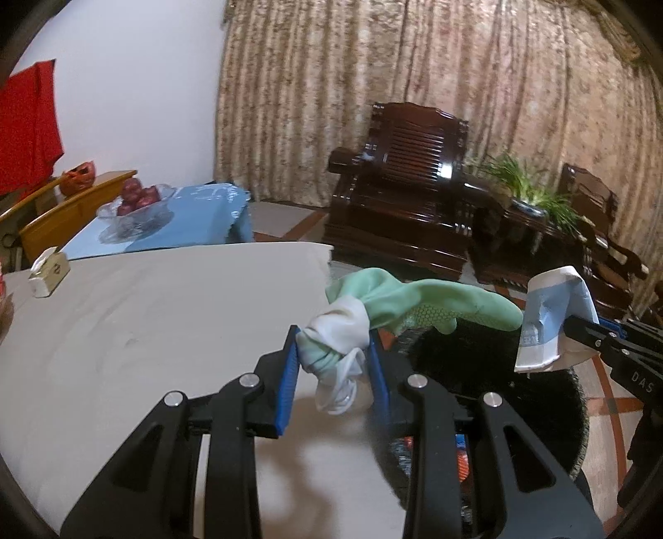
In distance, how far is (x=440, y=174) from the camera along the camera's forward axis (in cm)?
157.0

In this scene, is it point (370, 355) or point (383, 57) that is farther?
point (383, 57)

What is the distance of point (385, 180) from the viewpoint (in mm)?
1683

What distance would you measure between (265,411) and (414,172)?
1.816m

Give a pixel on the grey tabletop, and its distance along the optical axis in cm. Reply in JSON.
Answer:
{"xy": [145, 314], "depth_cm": 32.9}

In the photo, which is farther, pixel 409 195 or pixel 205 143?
pixel 205 143

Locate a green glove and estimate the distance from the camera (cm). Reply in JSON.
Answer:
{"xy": [397, 302], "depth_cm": 11.6}

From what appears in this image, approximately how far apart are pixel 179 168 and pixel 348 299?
7.823ft

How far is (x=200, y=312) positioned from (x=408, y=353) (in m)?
0.308

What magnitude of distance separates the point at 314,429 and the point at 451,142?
6.003 feet

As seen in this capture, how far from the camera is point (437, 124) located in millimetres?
1473

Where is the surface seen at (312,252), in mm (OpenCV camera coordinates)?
(-46, -43, 541)

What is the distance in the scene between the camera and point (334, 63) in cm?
156.4

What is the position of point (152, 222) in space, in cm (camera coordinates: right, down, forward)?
(-49.6, -13.8, 56.2)

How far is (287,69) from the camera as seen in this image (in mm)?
1651

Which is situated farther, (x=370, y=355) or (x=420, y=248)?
(x=420, y=248)

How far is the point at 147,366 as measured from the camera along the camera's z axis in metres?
0.255

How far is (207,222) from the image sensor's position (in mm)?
642

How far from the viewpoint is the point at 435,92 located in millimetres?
1436
